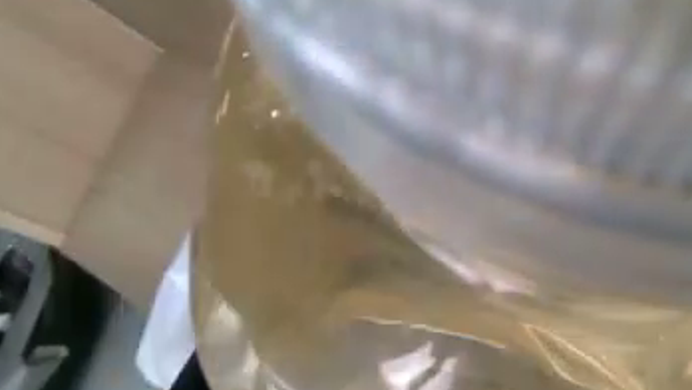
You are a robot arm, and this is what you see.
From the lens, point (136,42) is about 1049 mm away.
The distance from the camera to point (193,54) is 1036 mm.
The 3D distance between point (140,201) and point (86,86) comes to 206 mm.
